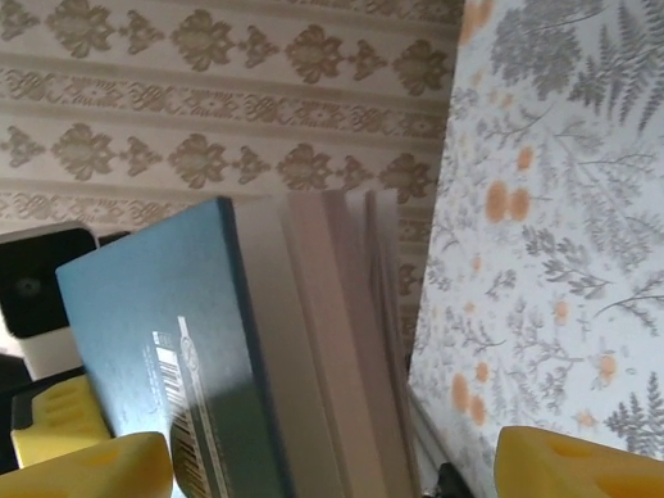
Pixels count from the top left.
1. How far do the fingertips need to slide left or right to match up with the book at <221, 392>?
Left 1.6 cm.
